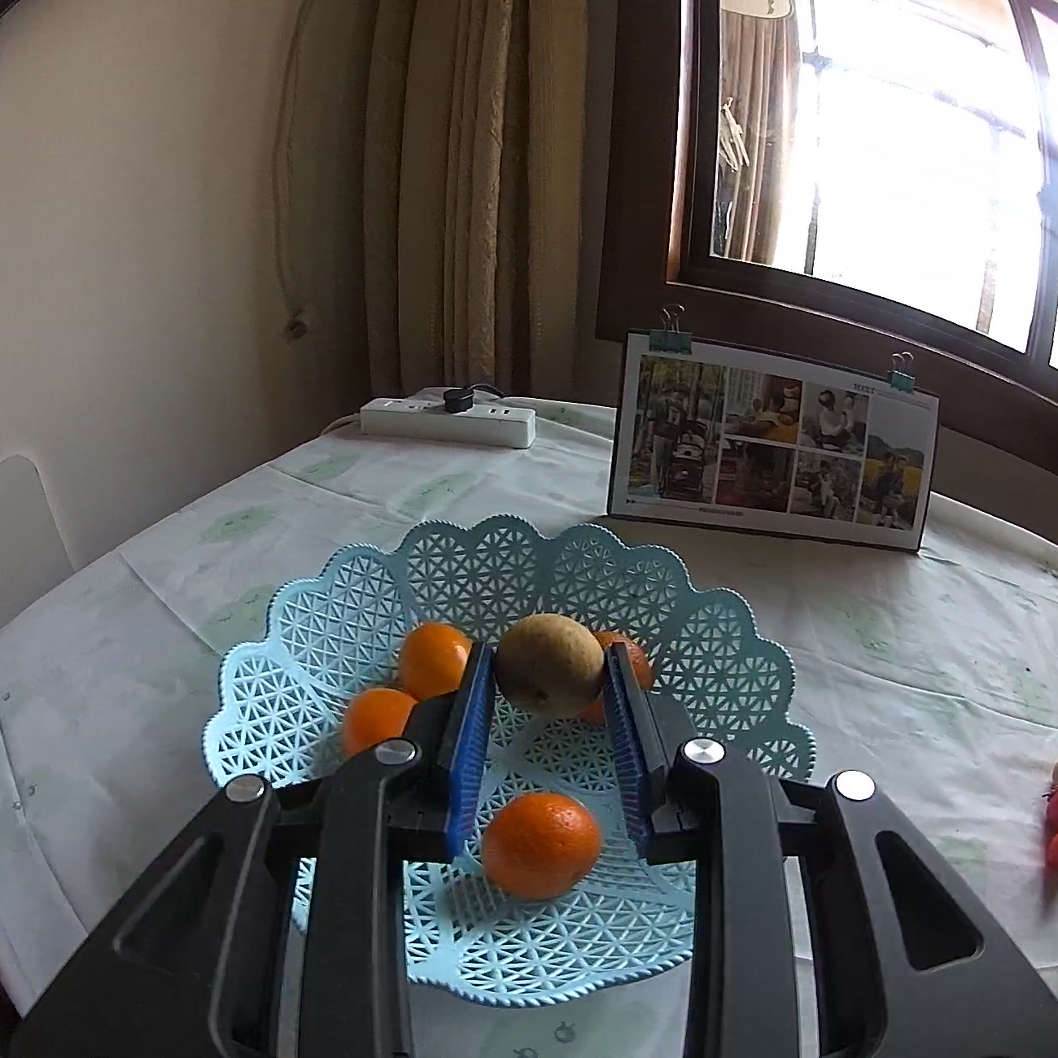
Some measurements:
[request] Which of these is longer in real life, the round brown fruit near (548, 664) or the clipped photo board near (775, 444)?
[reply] clipped photo board
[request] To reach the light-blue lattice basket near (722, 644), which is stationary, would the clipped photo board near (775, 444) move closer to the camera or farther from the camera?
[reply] closer
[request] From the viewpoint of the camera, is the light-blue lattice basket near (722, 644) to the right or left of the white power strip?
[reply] right
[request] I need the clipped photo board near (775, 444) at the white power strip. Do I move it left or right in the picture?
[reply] left
